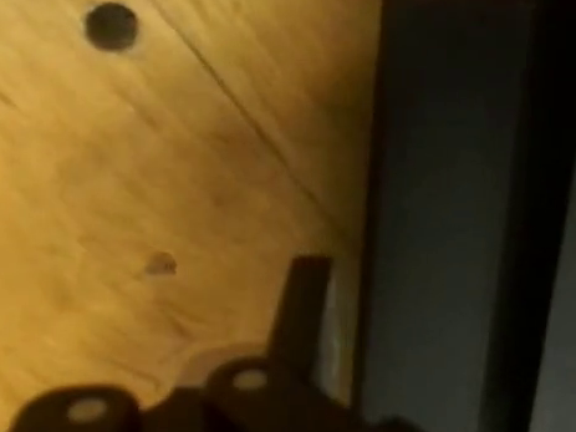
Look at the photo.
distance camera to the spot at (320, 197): 19cm
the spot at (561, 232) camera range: 16cm
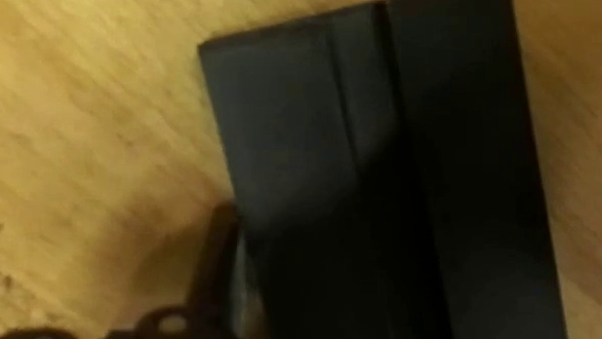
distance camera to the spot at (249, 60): 15cm
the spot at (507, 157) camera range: 16cm
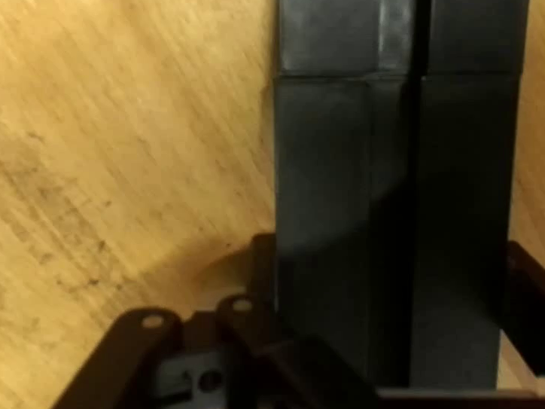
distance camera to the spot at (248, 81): 15cm
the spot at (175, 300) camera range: 17cm
